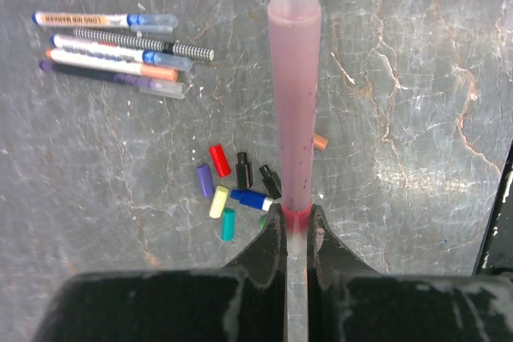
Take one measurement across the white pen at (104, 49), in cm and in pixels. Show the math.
Real size ≈ 13.4 cm
Endpoints: (51, 40), (192, 65)
Size in pixels = √((192 - 51)² + (65 - 40)²) = 143 px
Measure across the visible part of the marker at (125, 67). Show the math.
Real size ≈ 12.4 cm
Endpoints: (46, 53), (176, 76)
Size in pixels = √((176 - 46)² + (76 - 53)²) = 132 px
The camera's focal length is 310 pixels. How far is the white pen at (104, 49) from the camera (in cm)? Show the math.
Depth = focal length × real size / size in pixels = 310 × 13.4 / 143 = 29.0 cm
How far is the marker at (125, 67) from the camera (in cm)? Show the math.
Depth = focal length × real size / size in pixels = 310 × 12.4 / 132 = 29.1 cm
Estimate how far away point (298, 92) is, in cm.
7.5
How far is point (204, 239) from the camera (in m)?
0.323
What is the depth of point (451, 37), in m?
0.257
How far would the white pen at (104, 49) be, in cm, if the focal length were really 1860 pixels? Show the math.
Depth = focal length × real size / size in pixels = 1860 × 13.4 / 143 = 174.3 cm
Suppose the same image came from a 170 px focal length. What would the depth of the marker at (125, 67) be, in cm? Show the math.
Depth = focal length × real size / size in pixels = 170 × 12.4 / 132 = 16.0 cm
